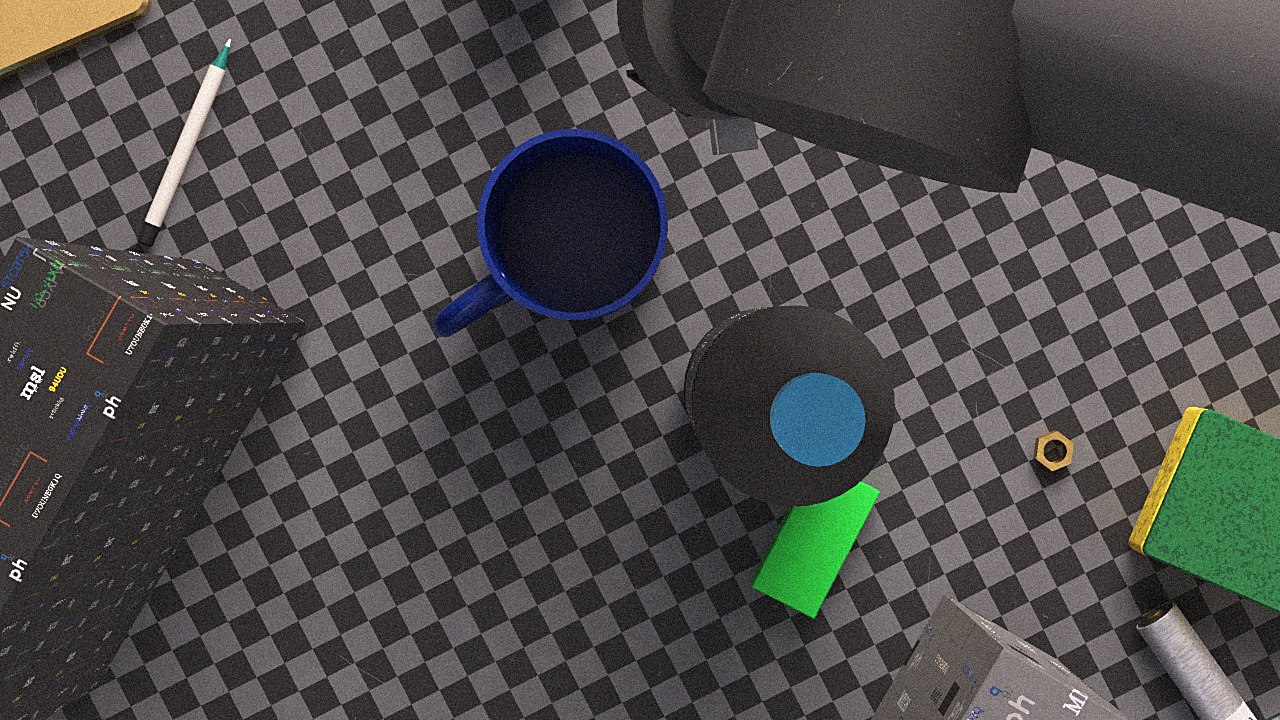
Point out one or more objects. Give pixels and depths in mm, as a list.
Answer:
- nut [1065,455]: 1006 mm
- block [813,549]: 996 mm

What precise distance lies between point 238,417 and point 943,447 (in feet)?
1.05

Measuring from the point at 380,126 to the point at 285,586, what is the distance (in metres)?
0.22

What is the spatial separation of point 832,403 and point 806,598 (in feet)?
0.99

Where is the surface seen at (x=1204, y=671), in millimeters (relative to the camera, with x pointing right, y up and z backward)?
(256, -141, -994)

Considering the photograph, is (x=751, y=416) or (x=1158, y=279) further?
(x=1158, y=279)

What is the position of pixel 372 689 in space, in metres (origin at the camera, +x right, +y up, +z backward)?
(-0.124, -0.153, -1.015)

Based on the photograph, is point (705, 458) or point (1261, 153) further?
point (705, 458)

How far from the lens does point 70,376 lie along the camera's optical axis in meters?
0.71

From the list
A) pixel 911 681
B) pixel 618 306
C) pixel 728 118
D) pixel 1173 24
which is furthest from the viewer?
pixel 911 681

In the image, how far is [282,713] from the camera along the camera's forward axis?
1.01m

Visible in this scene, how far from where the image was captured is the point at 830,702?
1.01 m

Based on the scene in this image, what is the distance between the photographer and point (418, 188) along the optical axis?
101.1cm

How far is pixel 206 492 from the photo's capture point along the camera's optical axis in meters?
1.00

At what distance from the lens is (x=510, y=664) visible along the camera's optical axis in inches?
39.96

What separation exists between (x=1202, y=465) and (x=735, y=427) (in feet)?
0.93

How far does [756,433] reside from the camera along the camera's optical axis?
2.564ft

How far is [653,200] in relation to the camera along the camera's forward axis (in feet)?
3.18
